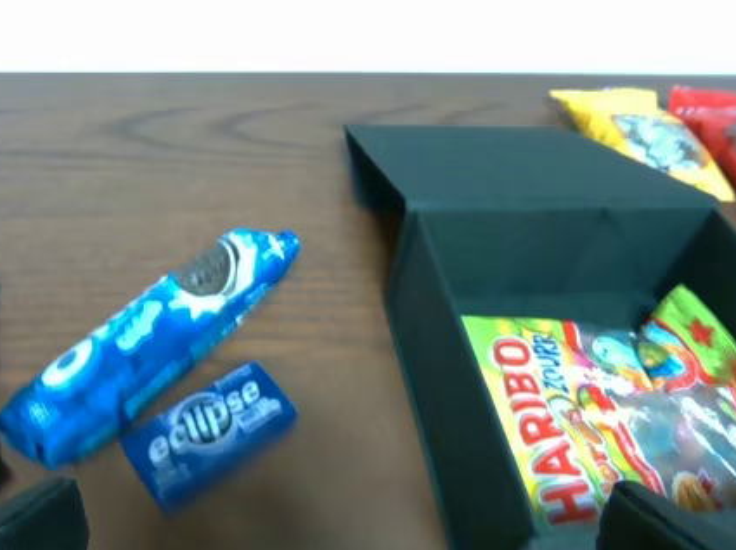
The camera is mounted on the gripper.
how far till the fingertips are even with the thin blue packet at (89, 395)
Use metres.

0.143

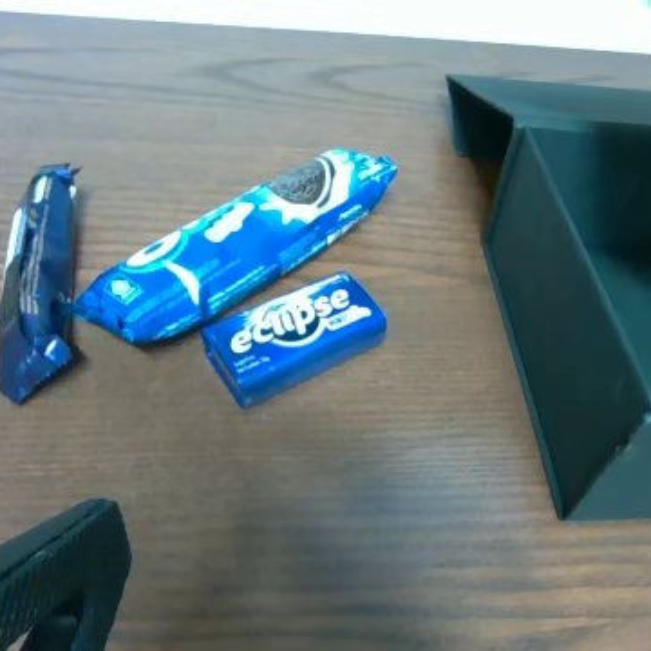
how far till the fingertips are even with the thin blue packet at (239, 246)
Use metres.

0.197

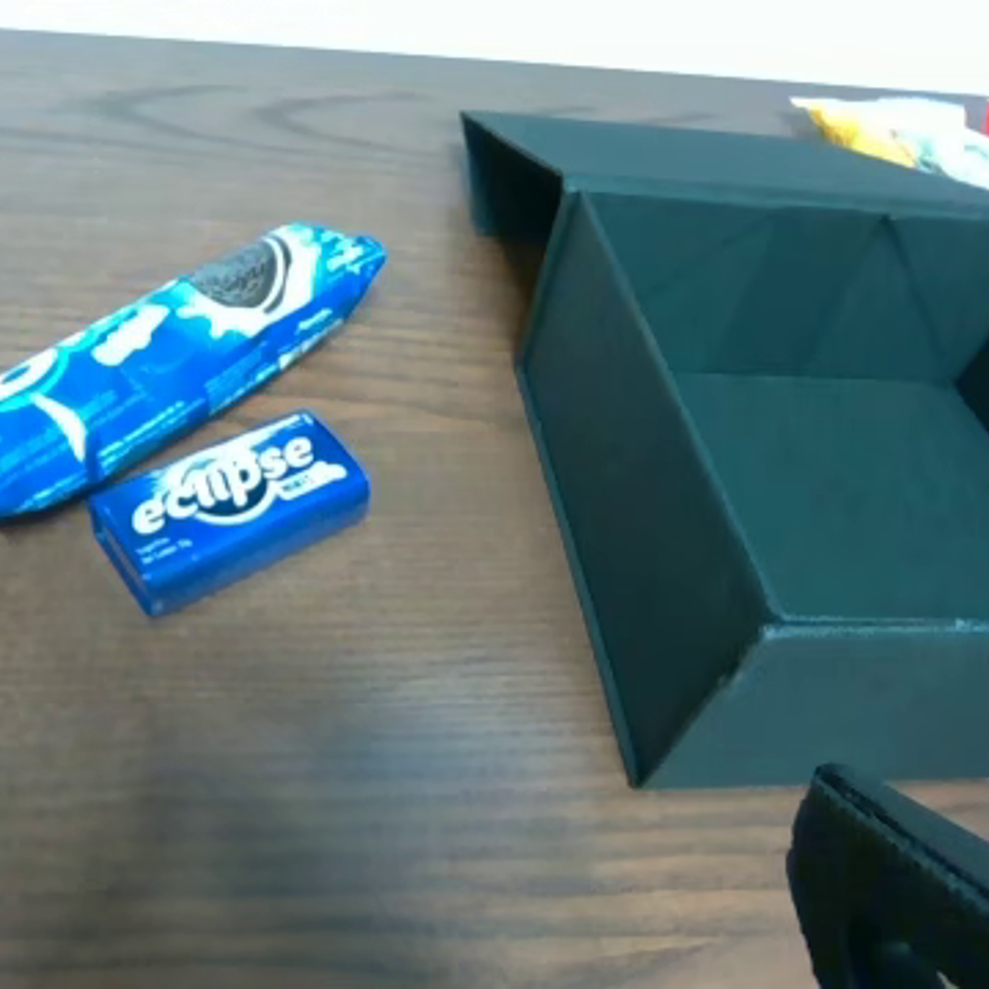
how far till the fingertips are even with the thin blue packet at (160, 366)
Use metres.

0.201

